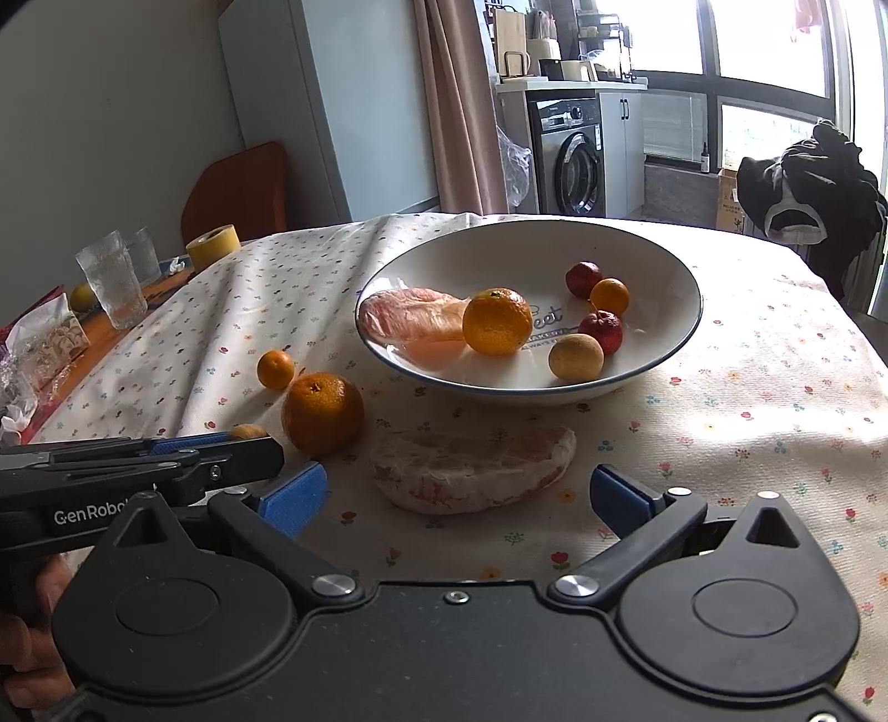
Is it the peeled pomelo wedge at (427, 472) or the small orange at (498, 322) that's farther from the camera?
small orange

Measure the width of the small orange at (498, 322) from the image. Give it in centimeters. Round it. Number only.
4

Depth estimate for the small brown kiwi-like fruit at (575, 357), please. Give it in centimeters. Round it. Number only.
19

